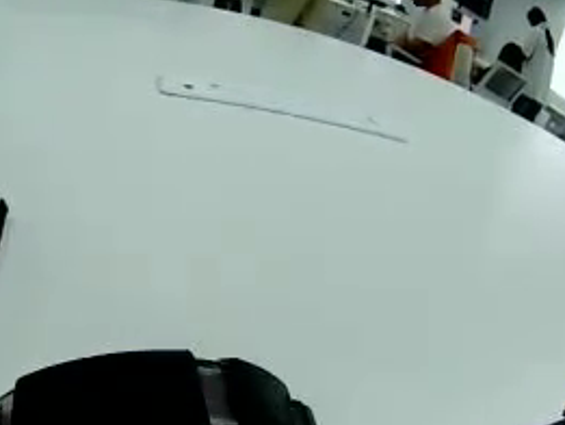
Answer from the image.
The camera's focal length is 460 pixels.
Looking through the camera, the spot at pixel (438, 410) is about 20.9cm away.
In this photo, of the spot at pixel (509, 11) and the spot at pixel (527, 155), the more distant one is the spot at pixel (509, 11).
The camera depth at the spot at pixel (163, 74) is 45.9cm.
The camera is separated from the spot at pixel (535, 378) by 26.1cm.
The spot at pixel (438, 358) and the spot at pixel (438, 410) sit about 3.7cm from each other.
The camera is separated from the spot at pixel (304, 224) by 30.2cm.
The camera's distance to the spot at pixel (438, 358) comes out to 24.1cm.
